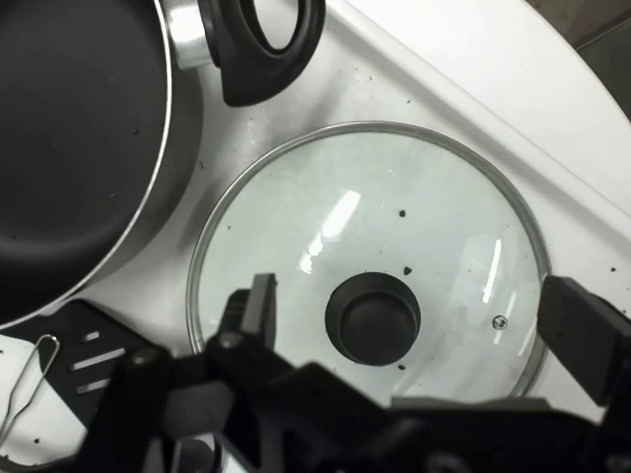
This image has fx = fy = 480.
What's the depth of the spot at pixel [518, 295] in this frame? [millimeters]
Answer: Roughly 334 millimeters.
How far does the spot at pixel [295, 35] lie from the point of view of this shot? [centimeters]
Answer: It's roughly 24.4 centimeters from the lens.
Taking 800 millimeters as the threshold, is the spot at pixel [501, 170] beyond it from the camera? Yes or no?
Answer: no
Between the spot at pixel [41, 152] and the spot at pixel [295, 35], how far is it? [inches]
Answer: About 8.2 inches.
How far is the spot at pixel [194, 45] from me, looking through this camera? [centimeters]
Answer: Around 23.7 centimeters.
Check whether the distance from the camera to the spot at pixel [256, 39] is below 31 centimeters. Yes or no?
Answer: yes
